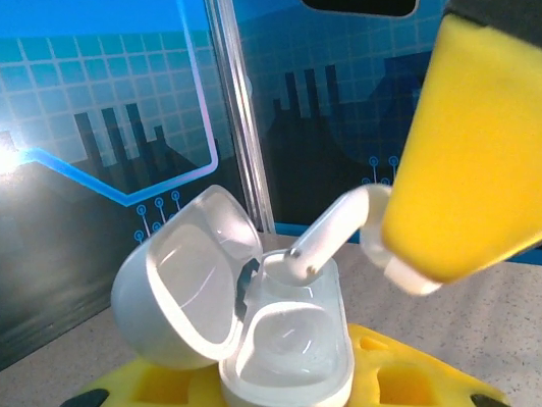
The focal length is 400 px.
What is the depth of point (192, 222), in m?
0.077
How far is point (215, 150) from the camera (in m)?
0.793
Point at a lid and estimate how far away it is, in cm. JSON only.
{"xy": [178, 289], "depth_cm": 5.8}
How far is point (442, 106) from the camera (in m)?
0.059
